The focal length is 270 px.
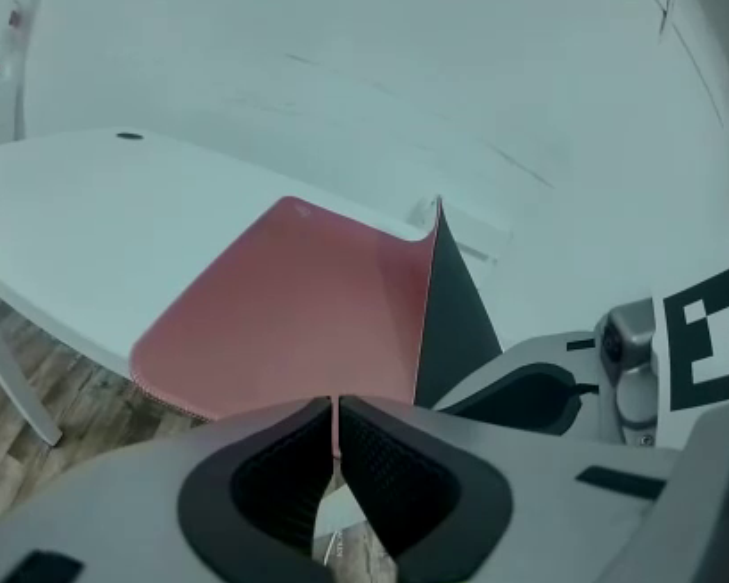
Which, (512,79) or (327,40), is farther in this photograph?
(512,79)

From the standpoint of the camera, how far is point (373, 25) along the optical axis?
1.823 feet

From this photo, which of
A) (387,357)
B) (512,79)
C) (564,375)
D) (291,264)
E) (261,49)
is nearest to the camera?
(564,375)

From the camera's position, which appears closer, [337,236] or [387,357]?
[387,357]

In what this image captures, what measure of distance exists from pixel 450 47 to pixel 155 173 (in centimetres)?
84.7

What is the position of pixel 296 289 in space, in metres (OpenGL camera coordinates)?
(-0.066, 0.001, -0.258)

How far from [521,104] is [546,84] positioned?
129 mm

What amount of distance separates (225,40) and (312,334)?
87.0 centimetres

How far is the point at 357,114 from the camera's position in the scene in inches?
27.38

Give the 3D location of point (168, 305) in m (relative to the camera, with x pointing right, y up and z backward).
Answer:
(-0.144, -0.013, -0.168)

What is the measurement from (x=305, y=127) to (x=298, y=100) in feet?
0.27

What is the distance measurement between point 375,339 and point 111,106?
1.08 meters

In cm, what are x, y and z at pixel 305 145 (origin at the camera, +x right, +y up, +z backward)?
(-16.9, 44.0, -72.4)

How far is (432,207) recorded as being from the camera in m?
0.84

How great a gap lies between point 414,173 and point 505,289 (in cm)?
64.7

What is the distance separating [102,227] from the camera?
191mm

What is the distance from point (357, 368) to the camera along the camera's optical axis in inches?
8.01

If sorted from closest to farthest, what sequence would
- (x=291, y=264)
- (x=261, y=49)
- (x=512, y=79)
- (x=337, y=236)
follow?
(x=291, y=264)
(x=337, y=236)
(x=261, y=49)
(x=512, y=79)

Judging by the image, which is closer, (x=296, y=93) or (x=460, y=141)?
(x=296, y=93)

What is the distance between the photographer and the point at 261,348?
182 mm

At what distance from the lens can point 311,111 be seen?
26.44 inches

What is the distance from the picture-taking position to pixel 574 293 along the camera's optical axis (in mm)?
1184

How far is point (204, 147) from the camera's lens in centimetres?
67.0
